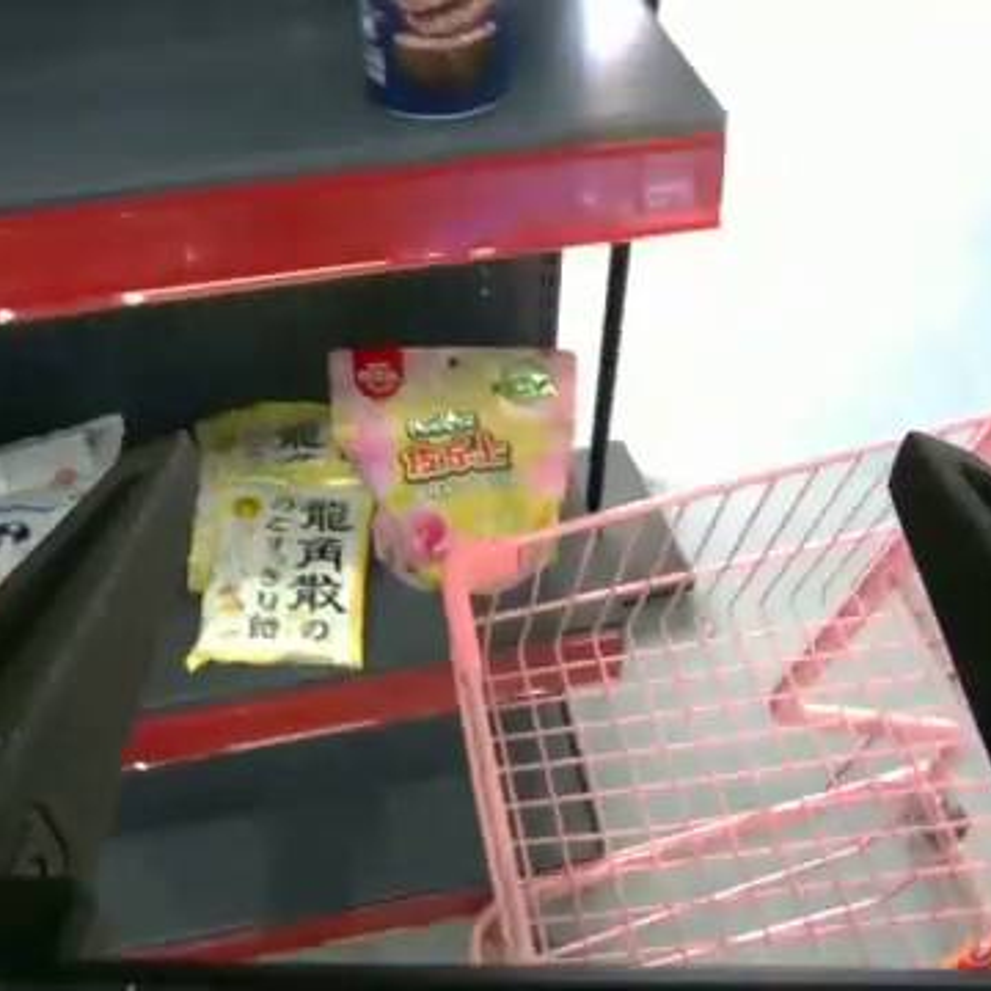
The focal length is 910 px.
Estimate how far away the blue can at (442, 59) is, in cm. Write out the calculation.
Actual size ≈ 6.0 cm
Edge pixels: (364, 59), (510, 59)
Size in pixels = 510 - 364 = 146 px
Distance = focal length * actual size / size in pixels = 910 * 6.0 / 146 = 37.4 cm
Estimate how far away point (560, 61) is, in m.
0.411
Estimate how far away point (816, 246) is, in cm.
180.8
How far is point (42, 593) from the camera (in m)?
0.090
